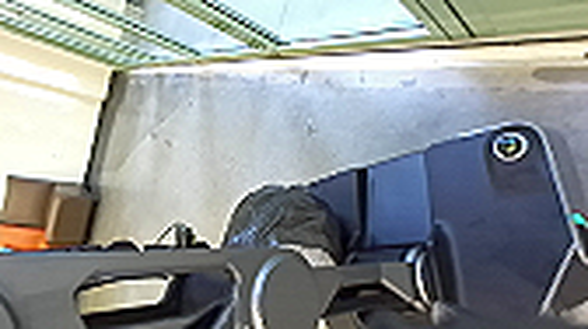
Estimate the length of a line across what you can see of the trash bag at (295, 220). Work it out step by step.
Actual span ≈ 20.3 cm
Edges: (235, 212), (336, 226)
Span in pixels = √((336 - 235)² + (226 - 212)²) = 102 px
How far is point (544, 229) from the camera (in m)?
0.55
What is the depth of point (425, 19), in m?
0.88
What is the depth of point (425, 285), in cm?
54.2
